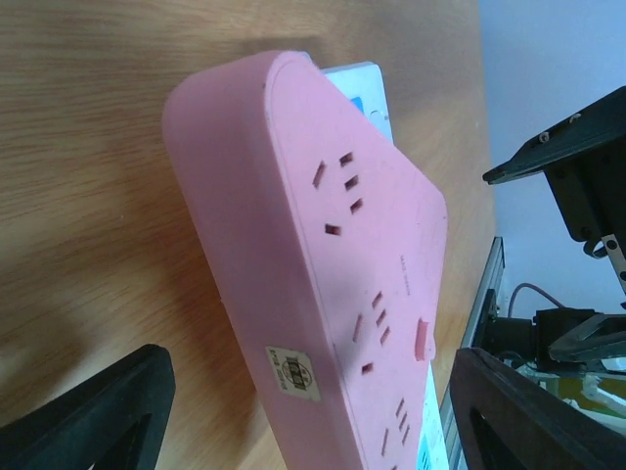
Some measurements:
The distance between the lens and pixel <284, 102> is 75 mm.
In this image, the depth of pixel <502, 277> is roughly 783 mm.
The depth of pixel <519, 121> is 724 mm.
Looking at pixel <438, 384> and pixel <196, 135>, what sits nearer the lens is pixel <196, 135>.
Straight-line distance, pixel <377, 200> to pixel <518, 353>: 544 mm.
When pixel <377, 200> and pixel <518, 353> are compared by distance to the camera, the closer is pixel <377, 200>.
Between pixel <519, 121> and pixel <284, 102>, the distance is 787 mm.
